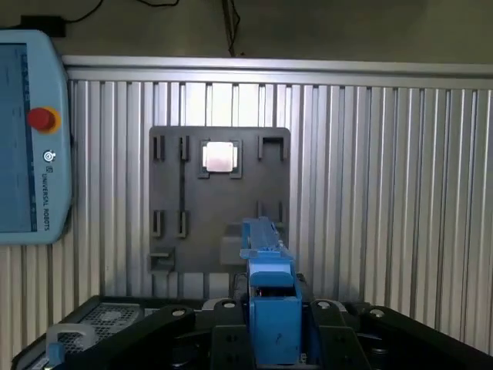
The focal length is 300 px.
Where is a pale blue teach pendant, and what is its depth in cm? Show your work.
Position in the image: (31, 139)
Edge pixels: (36, 30), (36, 243)
Span in the image = 243 − 30 = 213 px
Physical span ≈ 29.3 cm
Depth = focal length × physical span / span in the image = 300 × 29.3 / 213 = 41.3 cm
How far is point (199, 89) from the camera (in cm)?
44.7
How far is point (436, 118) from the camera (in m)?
0.454
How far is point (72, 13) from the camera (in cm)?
123.5
